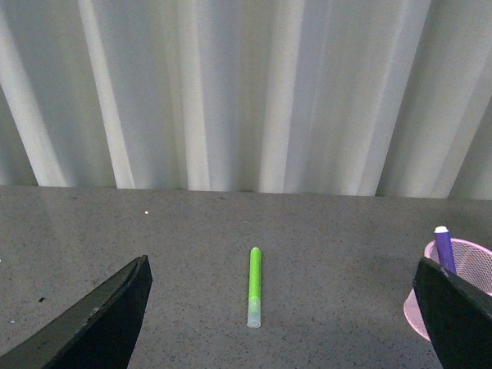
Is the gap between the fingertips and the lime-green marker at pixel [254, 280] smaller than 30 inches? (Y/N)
Y.

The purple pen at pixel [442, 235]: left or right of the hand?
right

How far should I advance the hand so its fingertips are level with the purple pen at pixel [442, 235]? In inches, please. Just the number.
9.1

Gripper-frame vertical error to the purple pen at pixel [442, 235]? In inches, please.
6.1 down

